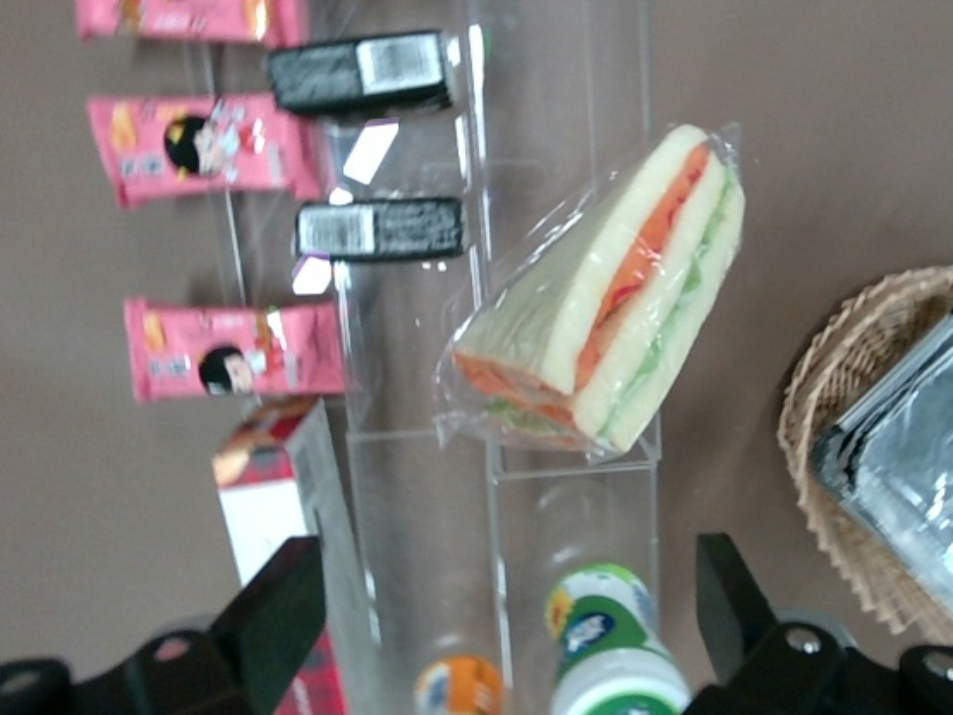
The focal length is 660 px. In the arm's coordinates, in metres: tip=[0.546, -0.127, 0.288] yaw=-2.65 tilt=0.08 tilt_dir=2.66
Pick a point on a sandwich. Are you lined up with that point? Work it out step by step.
Sandwich: pixel (608, 306)
Spot straight below the gripper: (520, 417)
Gap right in the image ~ 0.029 m
Gap up in the image ~ 0.043 m
Image right, in the arm's axes = (cos(yaw), sin(yaw)) = (cos(-2.65), sin(-2.65)) = (-0.882, -0.472)
Image up, in the arm's axes = (-sin(yaw), cos(yaw)) = (0.472, -0.882)
Move = gap right * image right + gap up * image up = 0.029 * (-0.882, -0.472) + 0.043 * (0.472, -0.882) = (-0.005, -0.052) m
Target = tip + move = (0.546, -0.127) + (-0.005, -0.052) = (0.541, -0.179) m
Distance to move = sqrt((-0.005)**2 + (-0.052)**2) = 0.052 m
Lined up (within 0.02 m)? 0.052 >= 0.02, so no
